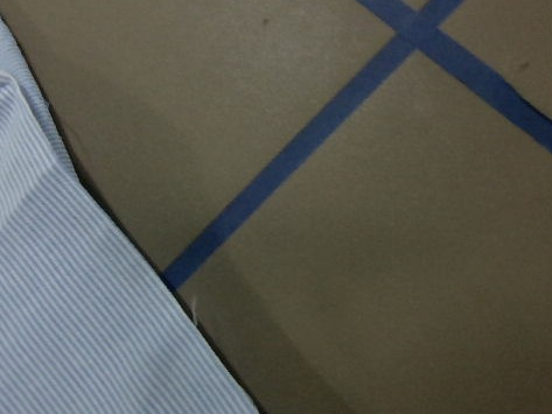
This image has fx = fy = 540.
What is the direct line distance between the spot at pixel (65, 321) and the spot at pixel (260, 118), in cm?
11.1 cm
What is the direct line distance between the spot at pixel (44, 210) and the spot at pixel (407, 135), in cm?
14.8 cm
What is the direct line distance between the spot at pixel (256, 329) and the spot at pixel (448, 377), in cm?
6.8 cm
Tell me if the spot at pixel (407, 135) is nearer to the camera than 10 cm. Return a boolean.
false
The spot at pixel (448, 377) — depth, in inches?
6.8 in
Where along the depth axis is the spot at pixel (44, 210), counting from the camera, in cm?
22.1 cm
